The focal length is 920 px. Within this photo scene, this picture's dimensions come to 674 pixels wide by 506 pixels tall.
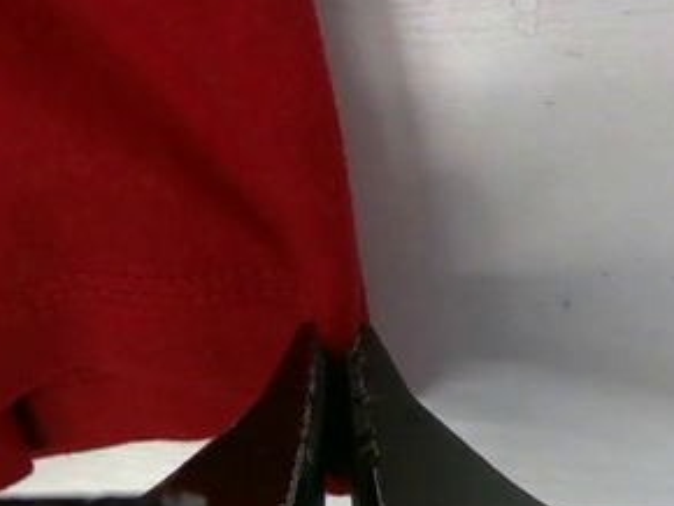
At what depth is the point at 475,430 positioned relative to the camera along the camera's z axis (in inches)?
6.34

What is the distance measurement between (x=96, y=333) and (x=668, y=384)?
0.311 ft

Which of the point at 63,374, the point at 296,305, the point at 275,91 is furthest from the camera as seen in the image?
the point at 63,374

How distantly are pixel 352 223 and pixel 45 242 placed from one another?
0.169ft

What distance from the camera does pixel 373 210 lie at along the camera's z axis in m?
0.14

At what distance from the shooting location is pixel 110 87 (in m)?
0.14

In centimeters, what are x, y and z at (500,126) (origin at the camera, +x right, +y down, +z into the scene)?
(2.4, -1.8, 13.2)

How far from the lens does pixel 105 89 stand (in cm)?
13.5

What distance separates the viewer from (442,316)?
0.496 ft

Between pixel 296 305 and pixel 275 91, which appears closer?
pixel 275 91

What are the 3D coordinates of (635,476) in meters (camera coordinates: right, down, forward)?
(0.051, 0.038, 0.155)

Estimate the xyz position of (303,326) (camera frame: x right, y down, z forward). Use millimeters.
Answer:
(-5, 11, 144)

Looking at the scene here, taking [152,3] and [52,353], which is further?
[52,353]

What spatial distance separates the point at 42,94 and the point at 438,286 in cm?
6.8

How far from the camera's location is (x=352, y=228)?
0.14 m

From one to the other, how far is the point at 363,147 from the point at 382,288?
0.03 metres

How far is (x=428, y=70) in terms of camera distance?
0.13 m

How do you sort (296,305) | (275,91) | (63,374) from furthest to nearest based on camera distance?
(63,374), (296,305), (275,91)

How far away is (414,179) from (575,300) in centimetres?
3.1

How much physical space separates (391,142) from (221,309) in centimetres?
3.9

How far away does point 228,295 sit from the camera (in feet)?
0.49

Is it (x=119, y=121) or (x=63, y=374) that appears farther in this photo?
(x=63, y=374)

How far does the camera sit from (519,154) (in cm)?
13.3
